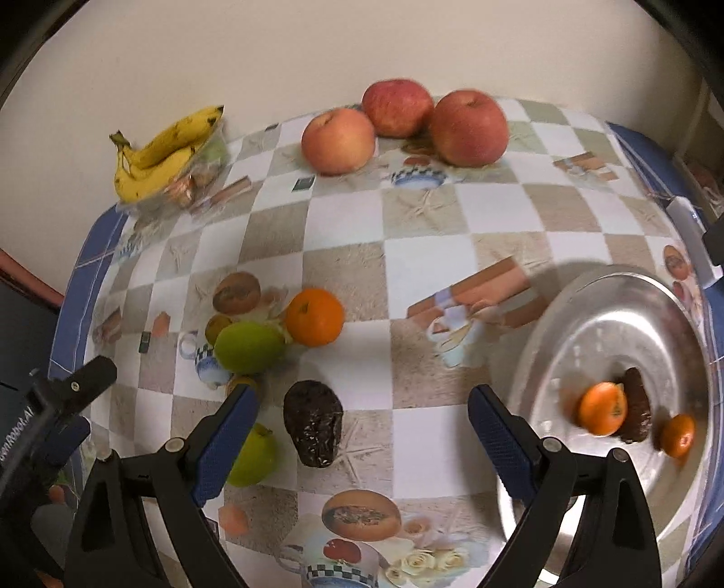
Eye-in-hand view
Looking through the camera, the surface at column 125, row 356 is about 0.236 m away.
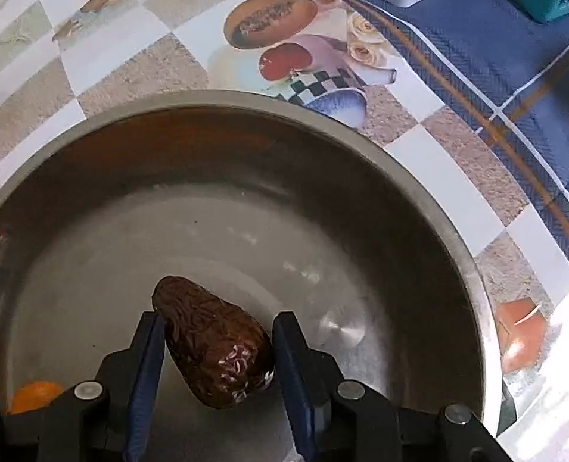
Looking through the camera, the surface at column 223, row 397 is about 0.104 m away.
